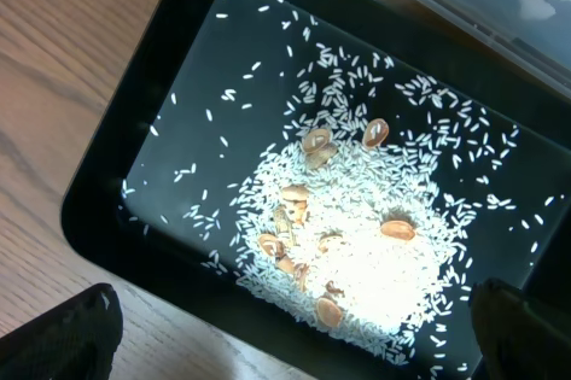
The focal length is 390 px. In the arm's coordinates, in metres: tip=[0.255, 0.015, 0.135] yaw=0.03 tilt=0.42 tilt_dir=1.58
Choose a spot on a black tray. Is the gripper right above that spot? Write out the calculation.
Black tray: pixel (567, 282)
Spot straight below the gripper: (289, 211)
Error right in the image ≈ 0.158 m
Error up in the image ≈ -0.037 m
Image right, in the arm's axes = (cos(yaw), sin(yaw)) = (cos(0.03), sin(0.03)) = (1.000, 0.030)
Image up, in the arm's axes = (-sin(yaw), cos(yaw)) = (-0.030, 1.000)
Move = error right · image right + error up · image up = 0.158 · (1.000, 0.030) + (-0.037) · (-0.030, 1.000) = (0.159, -0.032) m
Target = tip + move = (0.255, 0.015) + (0.159, -0.032) = (0.414, -0.017) m
Distance to move = √(0.159² + (-0.032)²) = 0.162 m
Lined up (within 0.02 m)? 0.162 ≥ 0.02, so no
